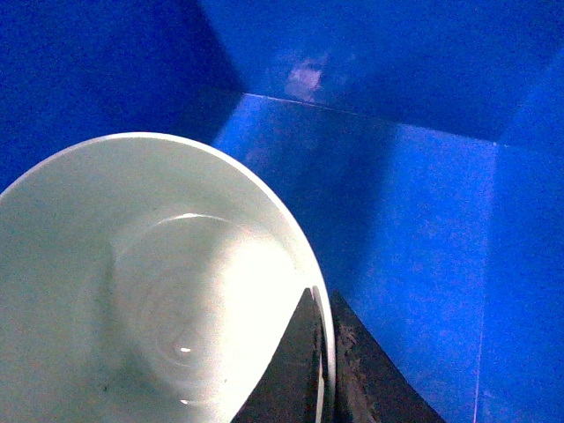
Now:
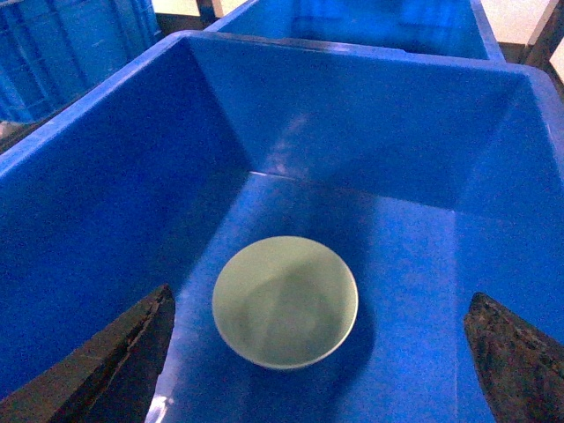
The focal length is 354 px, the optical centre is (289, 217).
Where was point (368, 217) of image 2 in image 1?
[386, 150]
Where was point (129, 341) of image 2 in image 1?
on the gripper
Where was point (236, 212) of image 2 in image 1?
[223, 143]
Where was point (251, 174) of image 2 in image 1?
[243, 95]
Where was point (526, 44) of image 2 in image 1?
out of view
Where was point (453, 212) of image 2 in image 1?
[495, 145]
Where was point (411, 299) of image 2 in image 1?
[433, 255]
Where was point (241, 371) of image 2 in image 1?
hidden
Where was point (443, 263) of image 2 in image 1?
[478, 211]
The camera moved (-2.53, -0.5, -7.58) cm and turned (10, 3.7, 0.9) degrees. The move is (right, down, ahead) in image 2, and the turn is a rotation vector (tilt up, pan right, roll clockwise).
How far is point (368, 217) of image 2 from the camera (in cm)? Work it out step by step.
In image 1: (386, 150)
Lens distortion: small
With the camera's turn undone = (386, 150) rotated by (-10, -3.7, -0.9) degrees = (360, 212)
Shift in x = 360 - 368 = -8 px, too small to triangulate
Depth by eye ≈ 42.3 cm
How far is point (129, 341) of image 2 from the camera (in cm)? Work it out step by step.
In image 1: it moves with the camera, so can't triangulate
Depth by eye ≈ 7.6 cm
